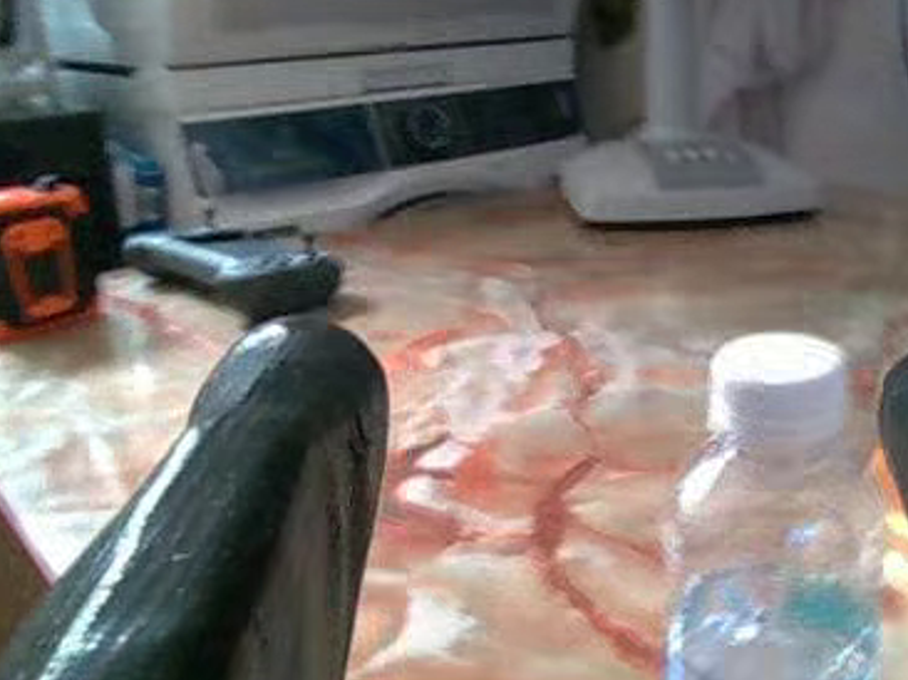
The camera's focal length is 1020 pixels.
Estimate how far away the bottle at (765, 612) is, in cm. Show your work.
Physical span ≈ 4.9 cm
Opposite edges: (671, 612), (881, 612)
Span in pixels = 881 - 671 = 210 px
Depth = focal length * physical span / span in pixels = 1020 * 4.9 / 210 = 23.8 cm
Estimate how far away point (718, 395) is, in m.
0.236
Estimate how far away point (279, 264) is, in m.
0.687
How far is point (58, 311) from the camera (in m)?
0.685
